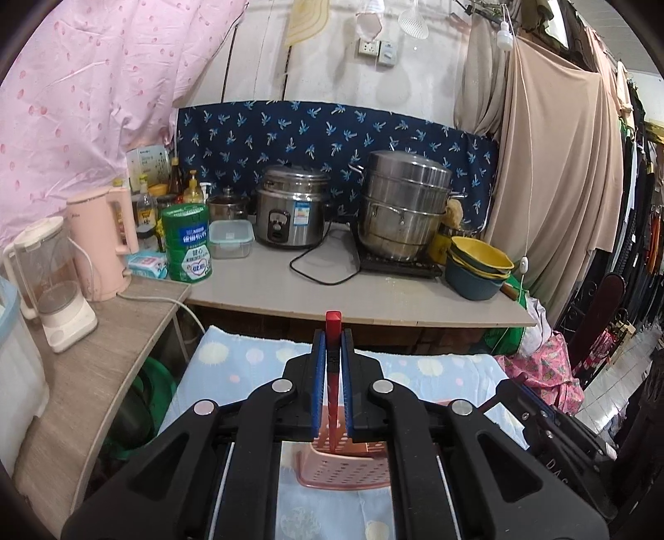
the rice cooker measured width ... 8 inches
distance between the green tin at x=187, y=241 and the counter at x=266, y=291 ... 9 inches
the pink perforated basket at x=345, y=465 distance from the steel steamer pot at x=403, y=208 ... 25 inches
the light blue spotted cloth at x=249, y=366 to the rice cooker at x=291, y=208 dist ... 19 inches
